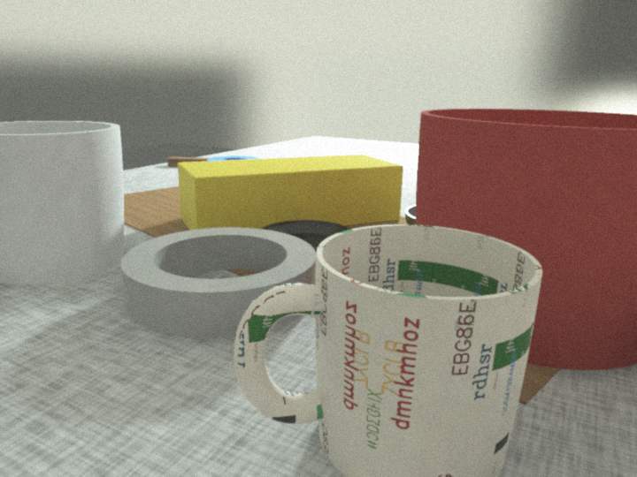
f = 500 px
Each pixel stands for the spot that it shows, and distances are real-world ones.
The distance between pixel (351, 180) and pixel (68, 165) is 22.0 cm.
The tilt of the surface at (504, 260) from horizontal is 90°.
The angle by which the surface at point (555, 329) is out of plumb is 7°.
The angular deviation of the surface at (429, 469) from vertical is 4°.
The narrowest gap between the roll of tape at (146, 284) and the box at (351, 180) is 4.5 cm.
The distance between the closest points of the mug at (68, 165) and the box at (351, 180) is 5.0 cm.
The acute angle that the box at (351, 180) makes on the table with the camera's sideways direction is 24°.
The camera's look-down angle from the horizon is 18°.
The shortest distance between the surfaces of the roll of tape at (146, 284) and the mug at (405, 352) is 6.1 cm.
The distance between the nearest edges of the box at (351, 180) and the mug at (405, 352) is 21.1 cm.
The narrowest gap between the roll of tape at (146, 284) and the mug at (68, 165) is 3.3 cm.
